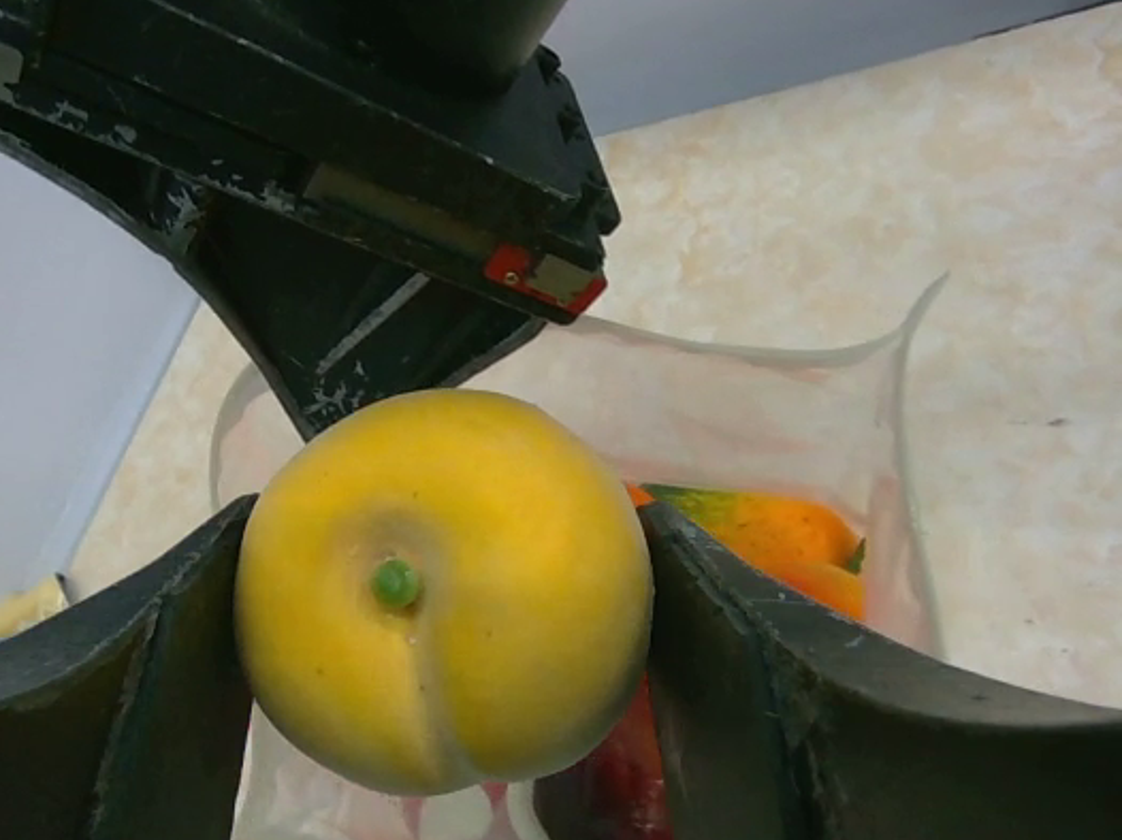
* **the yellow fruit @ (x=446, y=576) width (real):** 0.06 metres
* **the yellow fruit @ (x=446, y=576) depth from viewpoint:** 0.11 metres
